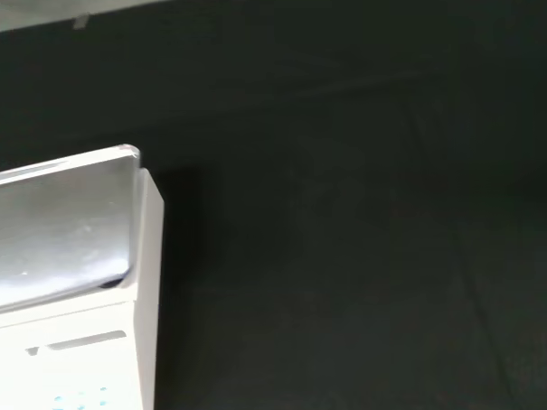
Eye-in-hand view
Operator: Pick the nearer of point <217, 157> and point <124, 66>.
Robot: point <217, 157>
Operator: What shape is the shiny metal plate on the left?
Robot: It looks like a flat rectangle with rounded corners, partly cut off by the edge of the photo.
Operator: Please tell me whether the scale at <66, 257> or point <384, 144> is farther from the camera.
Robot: point <384, 144>
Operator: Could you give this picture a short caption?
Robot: A white device with a metal top sits at the left edge of a dark surface.
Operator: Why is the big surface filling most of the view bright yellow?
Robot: It's actually black, not yellow.
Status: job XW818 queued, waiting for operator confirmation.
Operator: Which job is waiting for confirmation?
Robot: XW818
